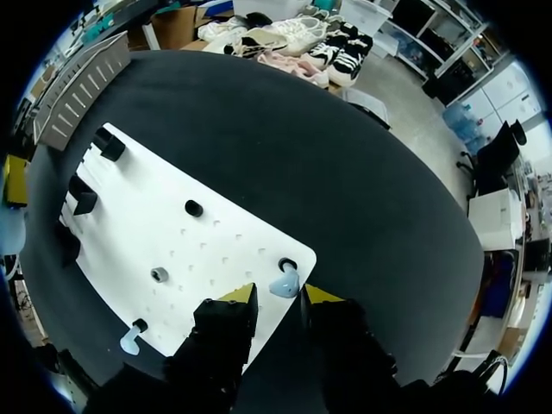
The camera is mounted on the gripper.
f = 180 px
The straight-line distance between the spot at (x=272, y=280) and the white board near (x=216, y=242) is 5.0 centimetres.
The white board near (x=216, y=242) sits 12.8 centimetres from the camera.
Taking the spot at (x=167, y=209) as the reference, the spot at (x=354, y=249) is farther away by 2.2 centimetres.
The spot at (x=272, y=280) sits 12.9 centimetres from the camera.
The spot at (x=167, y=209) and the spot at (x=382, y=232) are 19.2 centimetres apart.
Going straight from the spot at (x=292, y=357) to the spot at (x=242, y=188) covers 15.6 centimetres.
